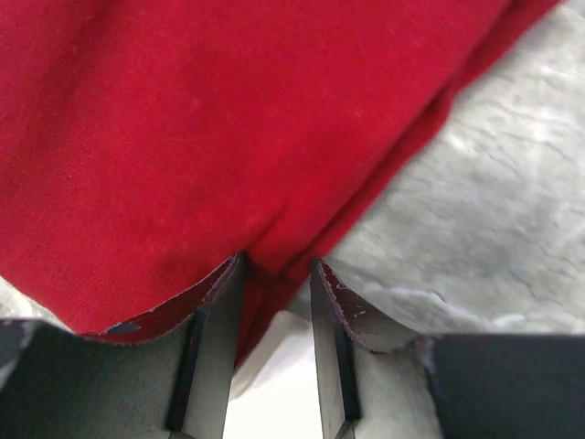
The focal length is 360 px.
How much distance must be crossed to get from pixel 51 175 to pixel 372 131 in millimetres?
155

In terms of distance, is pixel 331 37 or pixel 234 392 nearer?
pixel 331 37

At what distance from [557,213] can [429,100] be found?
65mm

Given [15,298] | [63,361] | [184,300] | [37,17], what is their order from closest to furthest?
[63,361], [184,300], [37,17], [15,298]

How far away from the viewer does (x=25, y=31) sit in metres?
0.166

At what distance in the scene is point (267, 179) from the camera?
15.4 centimetres

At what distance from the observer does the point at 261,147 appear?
155mm

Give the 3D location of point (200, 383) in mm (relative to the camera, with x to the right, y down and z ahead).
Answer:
(-21, 38, 83)

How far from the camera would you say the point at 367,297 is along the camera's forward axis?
0.507 feet

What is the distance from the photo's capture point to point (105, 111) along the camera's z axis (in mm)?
168

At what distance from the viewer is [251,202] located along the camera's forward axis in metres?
0.156

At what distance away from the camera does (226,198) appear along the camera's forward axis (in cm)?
15.9

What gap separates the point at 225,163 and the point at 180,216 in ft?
0.105

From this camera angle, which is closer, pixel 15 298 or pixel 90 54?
pixel 90 54

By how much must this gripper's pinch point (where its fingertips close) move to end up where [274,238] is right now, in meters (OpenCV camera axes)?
(-0.001, -0.011, 0.005)

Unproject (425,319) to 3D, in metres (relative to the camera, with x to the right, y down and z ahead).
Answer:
(0.056, 0.041, 0.149)

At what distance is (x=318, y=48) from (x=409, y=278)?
10.2 centimetres

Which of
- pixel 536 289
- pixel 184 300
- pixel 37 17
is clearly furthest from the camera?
pixel 37 17

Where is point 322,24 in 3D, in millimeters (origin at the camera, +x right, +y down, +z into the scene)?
(13, -80, 145)

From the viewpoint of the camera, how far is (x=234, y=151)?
15.8 cm

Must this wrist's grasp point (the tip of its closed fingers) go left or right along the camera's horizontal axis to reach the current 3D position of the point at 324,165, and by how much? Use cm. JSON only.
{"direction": "right", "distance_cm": 1.9}

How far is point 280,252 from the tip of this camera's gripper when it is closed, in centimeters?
0.7

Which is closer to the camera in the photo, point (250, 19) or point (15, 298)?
point (250, 19)

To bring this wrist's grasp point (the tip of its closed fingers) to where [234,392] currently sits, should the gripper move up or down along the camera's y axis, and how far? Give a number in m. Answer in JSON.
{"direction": "down", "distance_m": 0.065}

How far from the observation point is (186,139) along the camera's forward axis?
0.530ft

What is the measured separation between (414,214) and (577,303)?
0.068m
